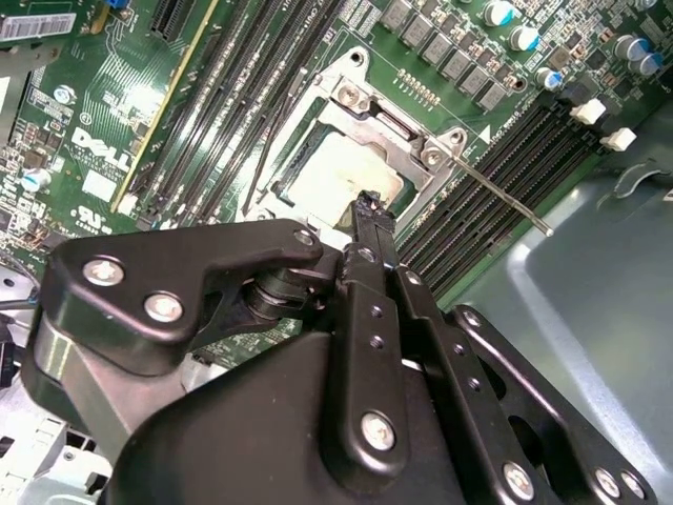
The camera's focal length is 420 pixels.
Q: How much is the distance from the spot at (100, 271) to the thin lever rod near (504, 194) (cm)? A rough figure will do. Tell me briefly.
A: About 18 centimeters.
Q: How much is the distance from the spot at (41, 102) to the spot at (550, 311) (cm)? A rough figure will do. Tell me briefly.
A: About 24 centimeters.
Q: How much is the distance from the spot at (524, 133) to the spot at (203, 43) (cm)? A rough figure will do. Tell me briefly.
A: About 14 centimeters.
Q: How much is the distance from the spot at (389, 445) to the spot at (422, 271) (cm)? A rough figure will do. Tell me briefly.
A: About 16 centimeters.
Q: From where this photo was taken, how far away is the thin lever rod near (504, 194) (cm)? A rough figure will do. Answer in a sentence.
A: It's 20 centimeters away.
